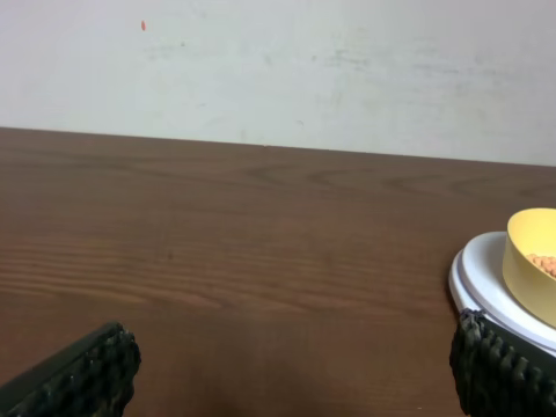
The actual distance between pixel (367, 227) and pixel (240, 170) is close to 20.1 centimetres.
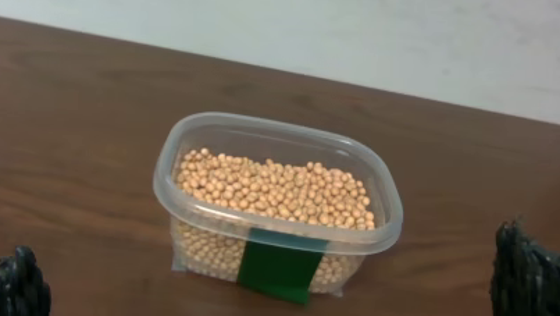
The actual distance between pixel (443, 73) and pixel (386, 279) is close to 39.3 centimetres.
